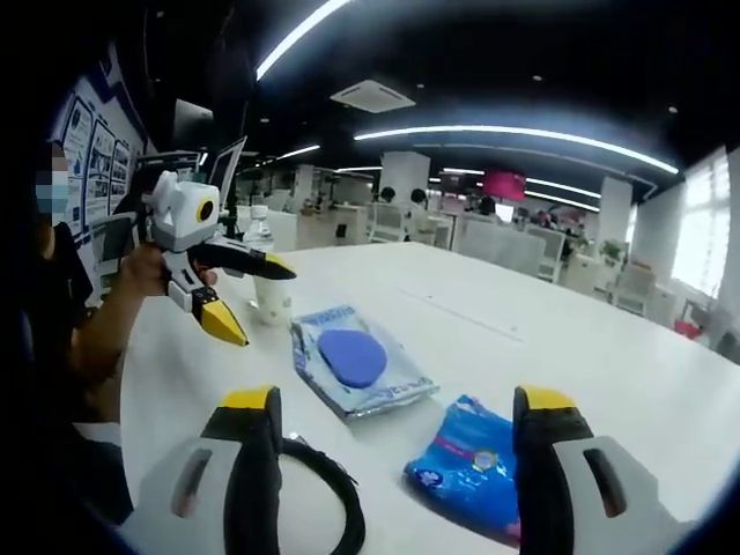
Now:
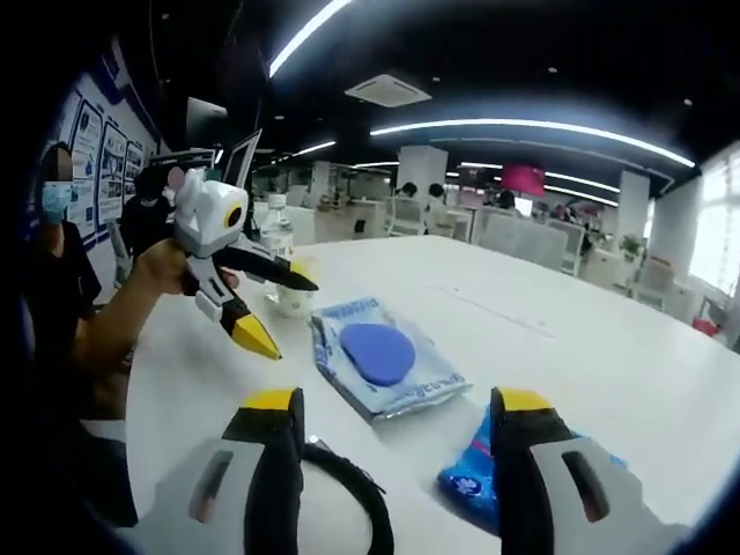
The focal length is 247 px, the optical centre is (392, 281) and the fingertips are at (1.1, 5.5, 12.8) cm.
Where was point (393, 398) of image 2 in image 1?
[364, 398]
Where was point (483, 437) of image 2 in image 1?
[447, 435]
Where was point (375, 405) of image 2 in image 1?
[348, 404]
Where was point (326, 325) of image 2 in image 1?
[305, 331]
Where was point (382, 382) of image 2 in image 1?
[355, 384]
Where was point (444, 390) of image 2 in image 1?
[412, 392]
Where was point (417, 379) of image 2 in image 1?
[387, 382]
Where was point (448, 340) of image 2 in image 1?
[418, 345]
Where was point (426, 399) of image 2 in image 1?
[394, 400]
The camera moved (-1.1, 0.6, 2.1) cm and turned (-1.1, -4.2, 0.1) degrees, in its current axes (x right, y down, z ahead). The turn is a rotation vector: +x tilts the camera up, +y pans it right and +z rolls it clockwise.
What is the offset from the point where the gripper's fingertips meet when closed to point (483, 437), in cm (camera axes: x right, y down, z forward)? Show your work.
Same point in image 1: (447, 435)
Lens distortion: too large to triangulate
Depth by eye ≈ 13.7 cm
Right of the camera ≈ 6.3 cm
Down from the camera ≈ 10.8 cm
From the fingertips = (right, down, depth) − fingertips = (6.3, 10.8, 13.7) − (1.1, 5.5, 12.8) = (5.2, 5.3, 0.9) cm
Would the fingertips close on that exact spot? no
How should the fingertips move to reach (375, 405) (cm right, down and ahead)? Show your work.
Same point in image 1: (348, 404)
Lens distortion: small
With the camera's turn undone = (348, 404) rotated by (1.1, 4.2, -0.1) degrees = (367, 397)
Shift in x = 367 − 375 = -8 px, too small to triangulate
Depth by eye ≈ 19.6 cm
Right of the camera ≈ -1.5 cm
Down from the camera ≈ 10.9 cm
From the fingertips = (right, down, depth) − fingertips = (-1.5, 10.9, 19.6) − (1.1, 5.5, 12.8) = (-2.6, 5.4, 6.8) cm
Would the fingertips close on that exact spot? no
